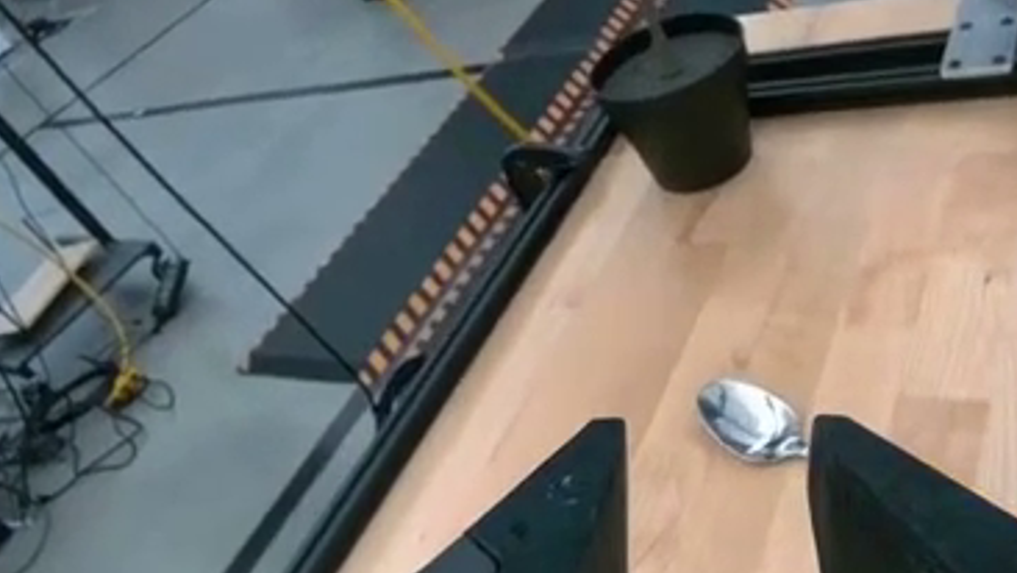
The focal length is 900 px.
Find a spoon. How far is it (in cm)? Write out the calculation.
Location: (746, 413)
Edge pixels: (737, 457), (769, 392)
Size in the image = √((769 - 737)² + (457 - 392)²) = 72 px
Actual size ≈ 3.9 cm
Depth = focal length · actual size / size in the image = 900 · 3.9 / 72 = 48.8 cm
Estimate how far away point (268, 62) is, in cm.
419.6
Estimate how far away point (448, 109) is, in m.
3.102
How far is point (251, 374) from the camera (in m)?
2.361
